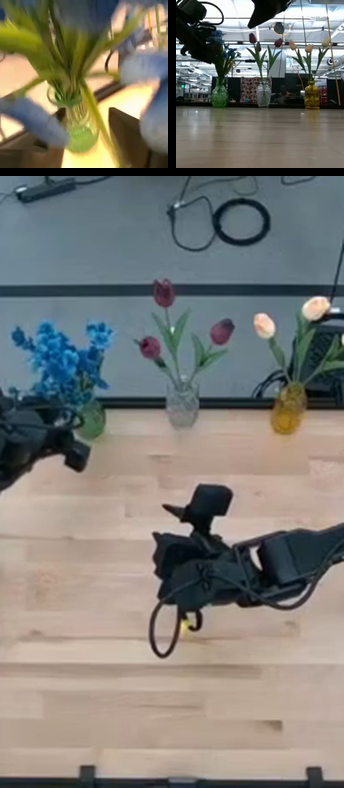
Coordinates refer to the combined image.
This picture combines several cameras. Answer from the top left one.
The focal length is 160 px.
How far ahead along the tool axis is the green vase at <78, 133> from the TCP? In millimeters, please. The green vase at <78, 133>: 96 millimeters.
